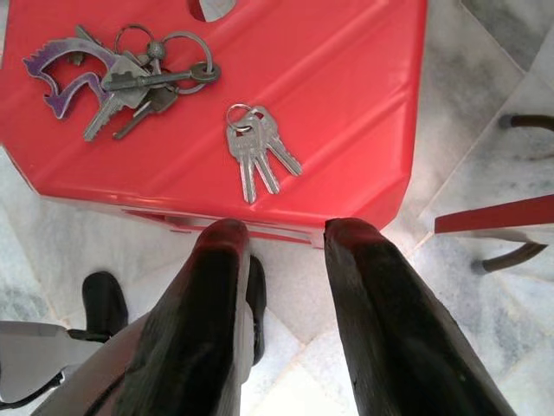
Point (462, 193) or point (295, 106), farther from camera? point (462, 193)
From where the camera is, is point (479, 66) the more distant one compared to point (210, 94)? Yes.
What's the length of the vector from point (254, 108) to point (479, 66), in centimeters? 62
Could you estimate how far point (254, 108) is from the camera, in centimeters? 21
